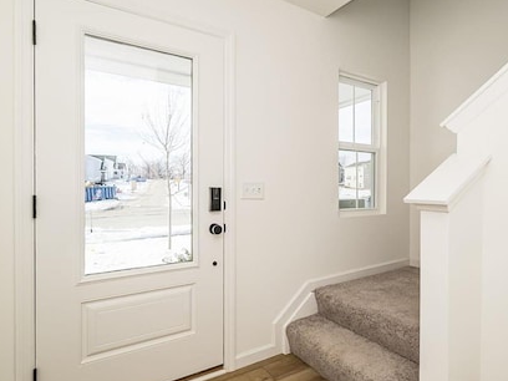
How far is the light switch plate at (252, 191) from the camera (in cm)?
212.9
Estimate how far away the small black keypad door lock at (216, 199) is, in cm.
198.1
